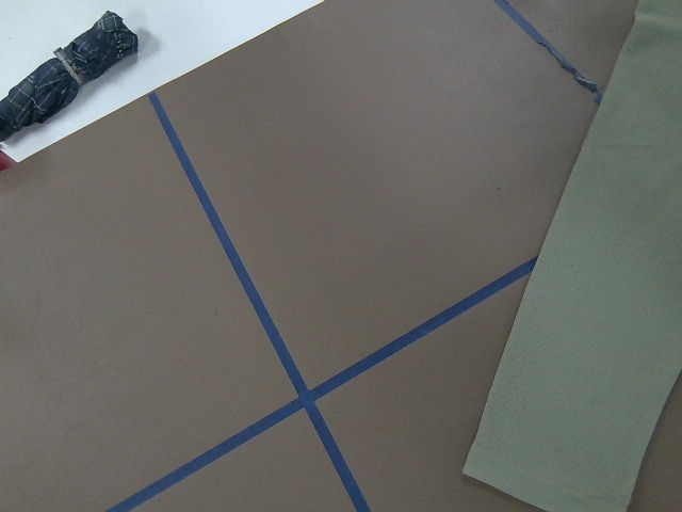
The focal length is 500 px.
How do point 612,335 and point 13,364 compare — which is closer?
point 612,335

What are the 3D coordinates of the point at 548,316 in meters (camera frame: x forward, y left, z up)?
(0.435, -0.181, -0.050)

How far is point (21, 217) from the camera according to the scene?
0.54 m

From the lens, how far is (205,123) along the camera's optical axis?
0.55m

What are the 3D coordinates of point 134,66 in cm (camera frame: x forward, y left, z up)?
(73.2, 30.6, 28.4)

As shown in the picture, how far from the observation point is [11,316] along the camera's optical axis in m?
0.50

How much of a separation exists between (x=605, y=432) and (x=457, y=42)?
16.54 inches

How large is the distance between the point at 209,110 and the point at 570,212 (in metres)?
0.40

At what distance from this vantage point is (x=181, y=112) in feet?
1.85

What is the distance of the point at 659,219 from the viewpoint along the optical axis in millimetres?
455

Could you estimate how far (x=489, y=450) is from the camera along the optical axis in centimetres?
40.2

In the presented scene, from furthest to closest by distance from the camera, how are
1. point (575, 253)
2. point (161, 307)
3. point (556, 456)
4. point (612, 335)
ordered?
point (161, 307)
point (575, 253)
point (612, 335)
point (556, 456)

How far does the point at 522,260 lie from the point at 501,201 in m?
0.06

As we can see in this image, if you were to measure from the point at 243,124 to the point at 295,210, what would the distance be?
126 millimetres

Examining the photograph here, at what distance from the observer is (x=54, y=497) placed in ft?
1.41

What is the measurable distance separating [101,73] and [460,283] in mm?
608

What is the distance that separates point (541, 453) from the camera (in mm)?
397

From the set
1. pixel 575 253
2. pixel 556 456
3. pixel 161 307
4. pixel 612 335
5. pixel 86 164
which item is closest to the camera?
pixel 556 456

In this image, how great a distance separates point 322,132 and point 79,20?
0.52 m

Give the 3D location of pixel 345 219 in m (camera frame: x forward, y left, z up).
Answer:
(0.492, -0.004, 0.039)

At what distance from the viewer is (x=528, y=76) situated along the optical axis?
0.53 metres

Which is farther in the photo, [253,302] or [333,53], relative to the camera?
[333,53]

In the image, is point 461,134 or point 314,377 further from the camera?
point 461,134
